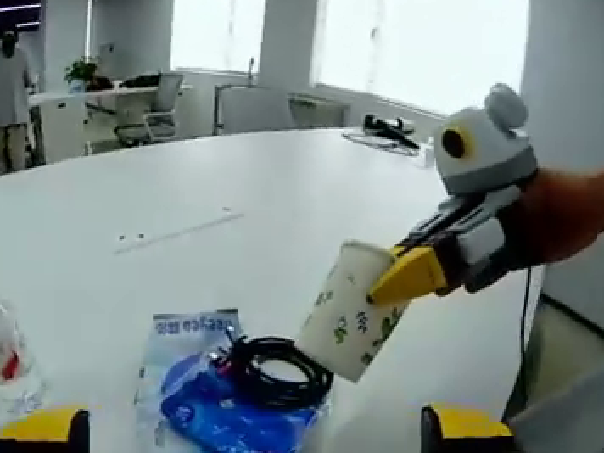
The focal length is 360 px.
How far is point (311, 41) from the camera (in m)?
2.59
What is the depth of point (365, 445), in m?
0.30
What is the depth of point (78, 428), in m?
0.09
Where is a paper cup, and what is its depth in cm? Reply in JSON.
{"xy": [343, 335], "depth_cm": 21.7}
